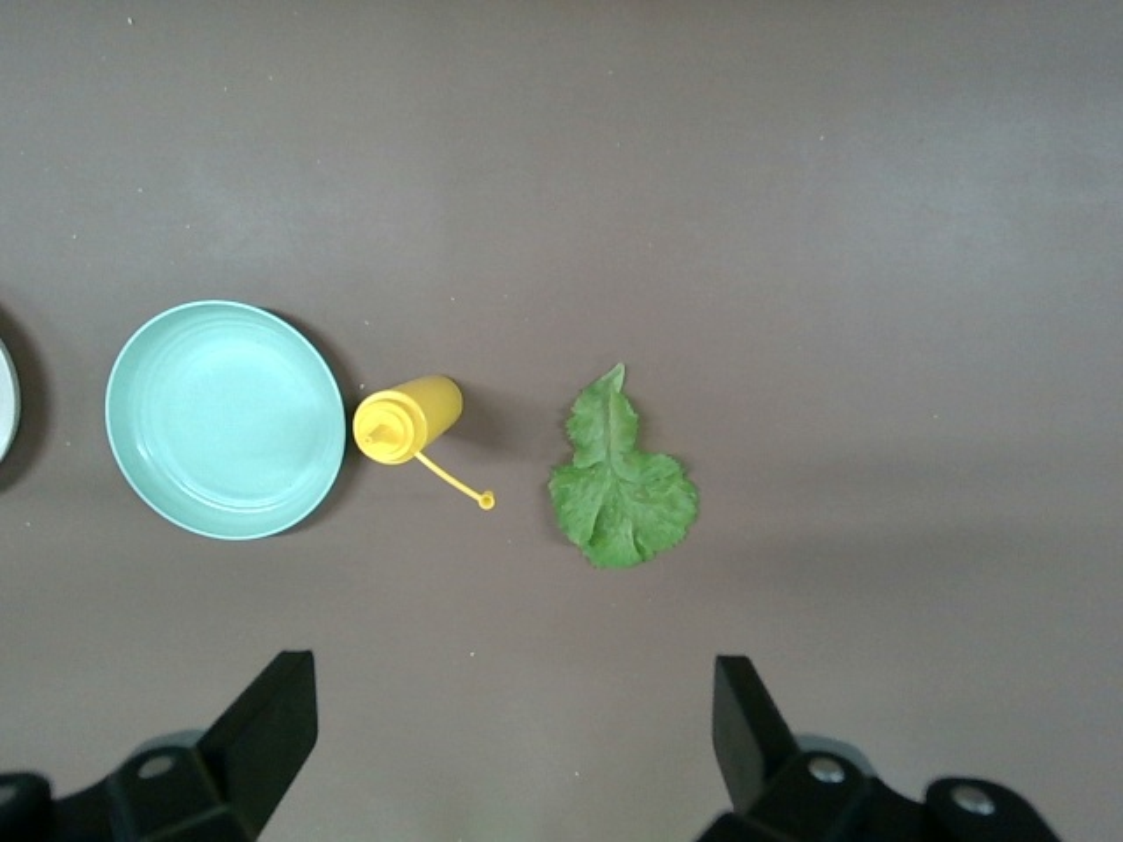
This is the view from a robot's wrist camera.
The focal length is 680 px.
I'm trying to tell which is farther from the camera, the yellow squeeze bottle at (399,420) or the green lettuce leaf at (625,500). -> The green lettuce leaf is the farther one.
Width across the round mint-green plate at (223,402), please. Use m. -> Approximately 0.198 m.
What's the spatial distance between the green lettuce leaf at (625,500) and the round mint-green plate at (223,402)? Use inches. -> The distance is about 13.6 in.
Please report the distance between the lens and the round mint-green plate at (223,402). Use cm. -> I'd estimate 56.5 cm.
